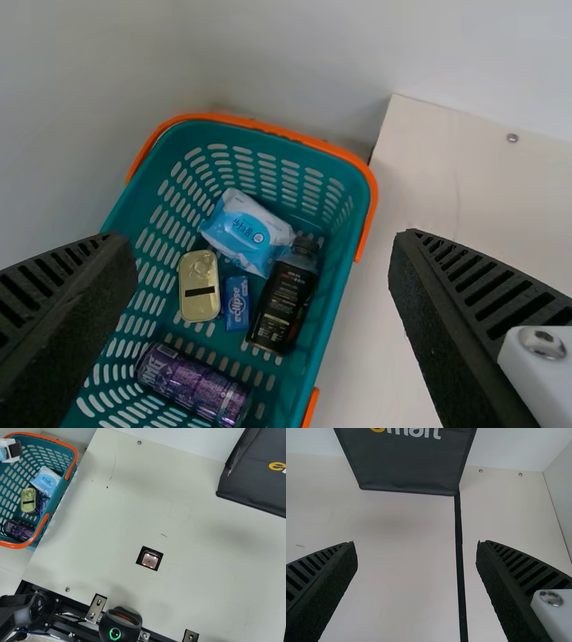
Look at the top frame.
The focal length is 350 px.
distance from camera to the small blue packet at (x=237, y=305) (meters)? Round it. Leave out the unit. 0.51
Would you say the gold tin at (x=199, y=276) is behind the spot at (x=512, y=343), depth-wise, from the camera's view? yes
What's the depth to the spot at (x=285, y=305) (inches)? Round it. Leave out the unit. 18
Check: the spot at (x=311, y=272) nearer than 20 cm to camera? no
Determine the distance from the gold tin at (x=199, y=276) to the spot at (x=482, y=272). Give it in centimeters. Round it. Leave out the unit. 46
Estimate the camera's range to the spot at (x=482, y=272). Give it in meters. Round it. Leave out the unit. 0.09
